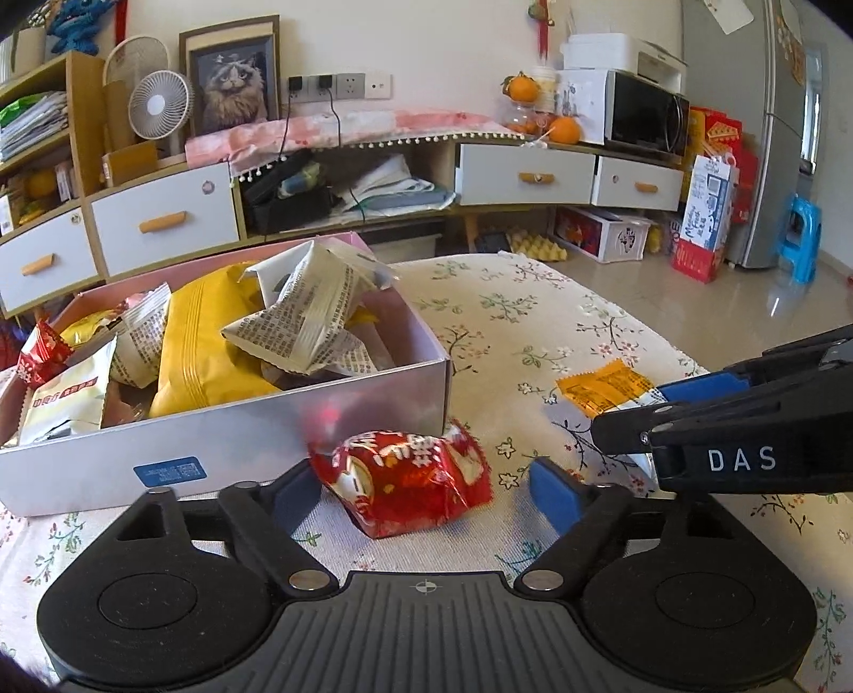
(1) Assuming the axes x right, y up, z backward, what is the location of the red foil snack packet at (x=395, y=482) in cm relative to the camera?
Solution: (-1.1, -3.9, -13.4)
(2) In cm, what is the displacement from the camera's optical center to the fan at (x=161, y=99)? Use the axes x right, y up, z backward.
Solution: (-65.6, 66.1, -64.1)
